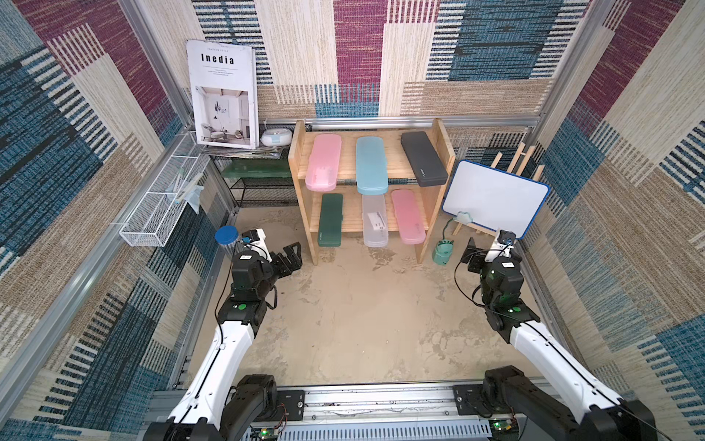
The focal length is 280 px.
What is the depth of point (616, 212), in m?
0.708
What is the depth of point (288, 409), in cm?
74.0
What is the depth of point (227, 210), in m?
1.241
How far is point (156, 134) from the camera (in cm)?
80.7
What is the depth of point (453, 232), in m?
1.113
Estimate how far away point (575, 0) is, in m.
0.723
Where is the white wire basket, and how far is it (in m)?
(152, 222), 0.719 m
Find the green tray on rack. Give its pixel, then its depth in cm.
(237, 167), 101.5 cm
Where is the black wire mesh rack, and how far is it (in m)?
(247, 192), 1.200 m
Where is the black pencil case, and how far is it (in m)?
(428, 169), 0.668 m
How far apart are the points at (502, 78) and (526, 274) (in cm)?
68.0
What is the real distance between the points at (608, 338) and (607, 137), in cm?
53.1
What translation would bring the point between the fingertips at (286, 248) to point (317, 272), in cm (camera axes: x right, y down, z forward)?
6.1, 9.9, 21.0
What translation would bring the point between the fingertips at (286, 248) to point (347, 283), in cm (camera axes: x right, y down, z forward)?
17.1, 13.6, 18.6
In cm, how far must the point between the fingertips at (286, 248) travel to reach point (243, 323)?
29.3
